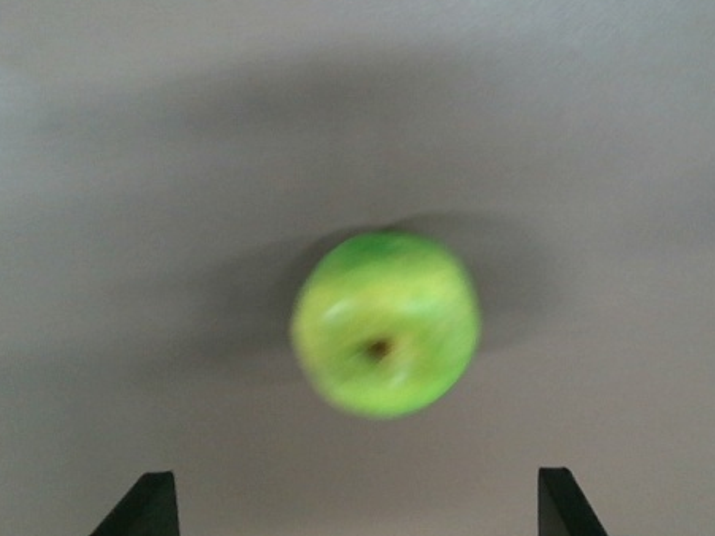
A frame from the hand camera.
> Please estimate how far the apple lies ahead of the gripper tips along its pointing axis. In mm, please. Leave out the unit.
99
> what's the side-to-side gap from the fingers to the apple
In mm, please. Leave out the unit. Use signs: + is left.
-6
